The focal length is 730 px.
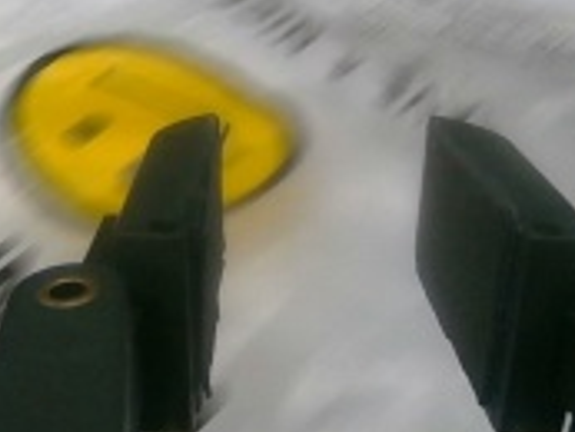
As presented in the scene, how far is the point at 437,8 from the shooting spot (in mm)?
325

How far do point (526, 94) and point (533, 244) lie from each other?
0.758 ft

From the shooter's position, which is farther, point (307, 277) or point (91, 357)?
point (307, 277)

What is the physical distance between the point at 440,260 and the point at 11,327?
2.16 inches

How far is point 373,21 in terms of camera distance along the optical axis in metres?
0.32

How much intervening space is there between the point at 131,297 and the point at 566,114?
0.802ft

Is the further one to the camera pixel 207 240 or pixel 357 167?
pixel 357 167

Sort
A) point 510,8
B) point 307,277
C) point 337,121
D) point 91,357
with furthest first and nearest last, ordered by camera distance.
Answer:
point 510,8 → point 337,121 → point 307,277 → point 91,357

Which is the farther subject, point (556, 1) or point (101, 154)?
point (556, 1)

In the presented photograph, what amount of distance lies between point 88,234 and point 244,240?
5.1 centimetres

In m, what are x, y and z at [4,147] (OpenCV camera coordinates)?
(-0.104, -0.025, 0.261)

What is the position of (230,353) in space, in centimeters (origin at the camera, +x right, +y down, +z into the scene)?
(-1.6, 3.9, 20.9)

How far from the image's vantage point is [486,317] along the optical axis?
0.08m

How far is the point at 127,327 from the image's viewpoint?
6.8cm

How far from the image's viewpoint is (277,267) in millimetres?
230

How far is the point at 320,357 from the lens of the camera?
0.21m

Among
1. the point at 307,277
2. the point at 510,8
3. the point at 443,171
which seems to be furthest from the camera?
the point at 510,8

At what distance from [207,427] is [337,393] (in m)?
0.04

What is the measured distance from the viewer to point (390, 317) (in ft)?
0.73

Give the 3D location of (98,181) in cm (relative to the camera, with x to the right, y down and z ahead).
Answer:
(-6.5, -1.2, 24.7)

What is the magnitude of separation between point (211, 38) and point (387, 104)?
8.0 centimetres

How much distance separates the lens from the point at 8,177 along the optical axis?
252mm

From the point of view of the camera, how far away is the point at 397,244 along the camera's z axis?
23.9 centimetres
